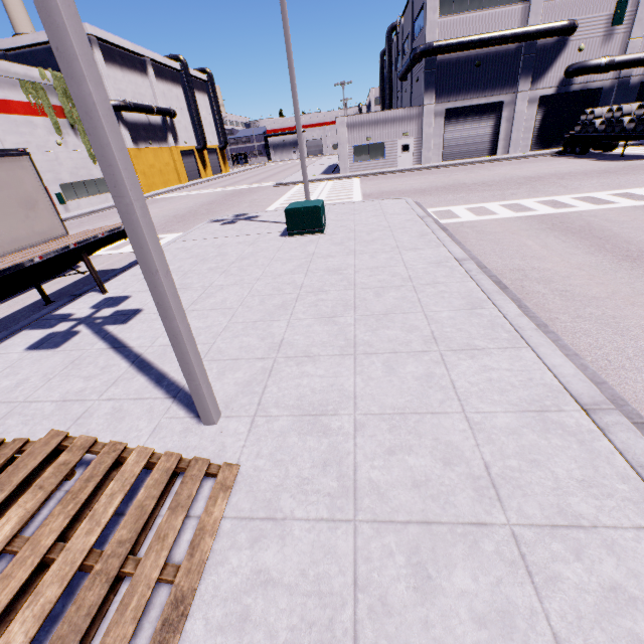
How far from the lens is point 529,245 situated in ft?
29.8

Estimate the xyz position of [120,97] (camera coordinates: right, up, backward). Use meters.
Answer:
(-22.99, 25.62, -36.69)

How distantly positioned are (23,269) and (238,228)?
832 centimetres

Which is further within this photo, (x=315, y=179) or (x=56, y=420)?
(x=315, y=179)

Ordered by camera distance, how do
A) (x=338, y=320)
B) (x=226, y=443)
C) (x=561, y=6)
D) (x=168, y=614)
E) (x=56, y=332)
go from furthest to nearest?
(x=561, y=6)
(x=56, y=332)
(x=338, y=320)
(x=226, y=443)
(x=168, y=614)

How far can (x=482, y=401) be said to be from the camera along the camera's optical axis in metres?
3.81

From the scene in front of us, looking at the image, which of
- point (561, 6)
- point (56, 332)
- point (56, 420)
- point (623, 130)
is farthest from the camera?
point (561, 6)

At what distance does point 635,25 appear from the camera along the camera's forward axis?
25.5 meters

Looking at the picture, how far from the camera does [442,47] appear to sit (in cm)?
2647

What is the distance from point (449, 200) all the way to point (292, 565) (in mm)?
16816

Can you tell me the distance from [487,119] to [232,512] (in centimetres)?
3737

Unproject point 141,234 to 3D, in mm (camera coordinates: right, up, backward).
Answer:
(-1596, 769, -2846)

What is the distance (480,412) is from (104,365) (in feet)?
19.2

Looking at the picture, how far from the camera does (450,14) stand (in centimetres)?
2630

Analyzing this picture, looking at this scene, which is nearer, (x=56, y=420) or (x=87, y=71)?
(x=87, y=71)

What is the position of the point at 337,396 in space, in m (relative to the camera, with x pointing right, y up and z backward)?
(0.20, -0.97, -4.16)

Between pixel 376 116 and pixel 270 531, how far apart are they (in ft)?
115

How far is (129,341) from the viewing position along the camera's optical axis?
243 inches

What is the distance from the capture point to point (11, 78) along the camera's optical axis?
81.1 ft

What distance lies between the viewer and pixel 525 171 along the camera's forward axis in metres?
21.6

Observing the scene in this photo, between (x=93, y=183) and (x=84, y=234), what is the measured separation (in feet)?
98.5

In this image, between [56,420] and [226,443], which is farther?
[56,420]

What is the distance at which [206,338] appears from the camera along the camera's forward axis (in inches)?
234
